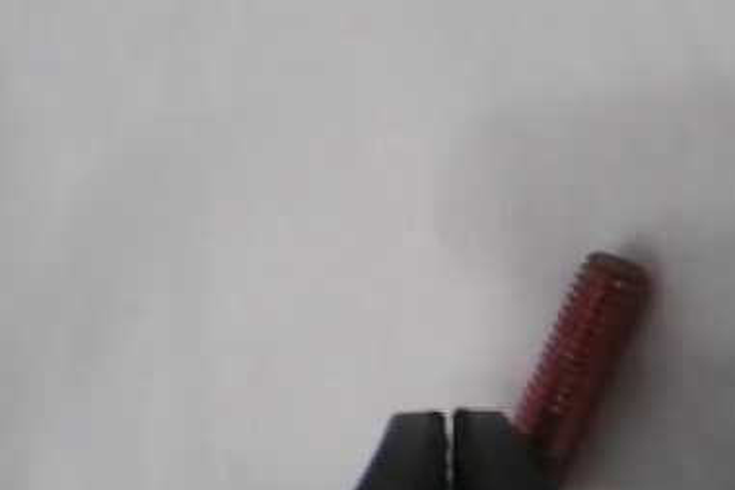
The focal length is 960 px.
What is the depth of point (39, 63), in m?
0.309
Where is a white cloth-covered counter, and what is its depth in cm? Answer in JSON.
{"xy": [203, 88], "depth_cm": 23.0}
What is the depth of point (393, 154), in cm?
17.5
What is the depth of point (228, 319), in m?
0.212
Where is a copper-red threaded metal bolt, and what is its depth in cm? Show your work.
Location: (584, 345)
Edge pixels: (543, 348), (612, 380)
Apparent span = √((612 - 543)² + (380 - 348)²) = 76 px
Physical span ≈ 1.0 cm
Distance = focal length · physical span / apparent span = 960 · 1.0 / 76 = 12.6 cm
